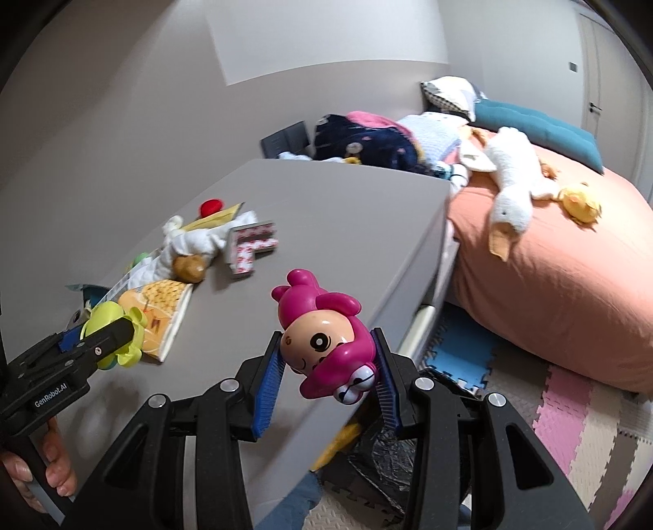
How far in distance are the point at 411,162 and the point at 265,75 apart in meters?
0.456

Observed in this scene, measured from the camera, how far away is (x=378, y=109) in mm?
960

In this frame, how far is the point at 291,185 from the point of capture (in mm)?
417

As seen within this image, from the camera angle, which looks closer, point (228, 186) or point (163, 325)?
point (163, 325)

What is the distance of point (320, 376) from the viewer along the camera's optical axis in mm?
90

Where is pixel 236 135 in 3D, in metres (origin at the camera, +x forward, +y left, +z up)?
(0.523, 0.226, 0.349)

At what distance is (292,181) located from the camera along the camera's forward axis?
0.430m

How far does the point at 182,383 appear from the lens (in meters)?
0.195

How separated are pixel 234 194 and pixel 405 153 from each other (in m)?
0.409

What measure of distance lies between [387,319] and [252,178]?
0.410 metres

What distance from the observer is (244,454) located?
0.146 m

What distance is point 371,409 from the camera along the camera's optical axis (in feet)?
2.403

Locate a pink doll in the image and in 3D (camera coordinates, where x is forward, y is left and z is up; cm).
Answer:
(323, 343), at (9.5, 0.2, -2.6)

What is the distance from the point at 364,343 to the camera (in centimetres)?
9.5

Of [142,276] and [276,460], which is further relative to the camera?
[142,276]

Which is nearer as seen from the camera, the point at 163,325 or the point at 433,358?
the point at 163,325

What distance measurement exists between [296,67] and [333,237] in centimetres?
63.9

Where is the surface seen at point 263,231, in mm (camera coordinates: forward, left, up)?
(291, 77, 52)
